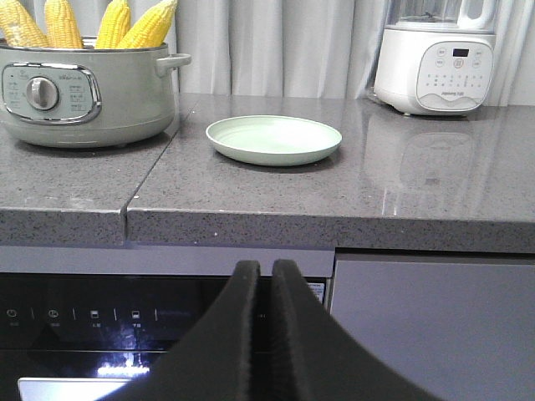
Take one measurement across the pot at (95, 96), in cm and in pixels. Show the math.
Physical size ≈ 12.3 cm
Opposite edges: (95, 49), (95, 146)
Size in pixels = 146 − 49 = 97 px
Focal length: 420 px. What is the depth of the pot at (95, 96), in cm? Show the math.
Distance = focal length × physical size ÷ size in pixels = 420 × 12.3 ÷ 97 = 53.3 cm
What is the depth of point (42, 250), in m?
0.448
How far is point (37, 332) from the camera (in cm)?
49.5
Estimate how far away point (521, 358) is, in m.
0.524
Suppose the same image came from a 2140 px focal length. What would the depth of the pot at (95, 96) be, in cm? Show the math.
Distance = focal length × physical size ÷ size in pixels = 2140 × 12.3 ÷ 97 = 271.4 cm
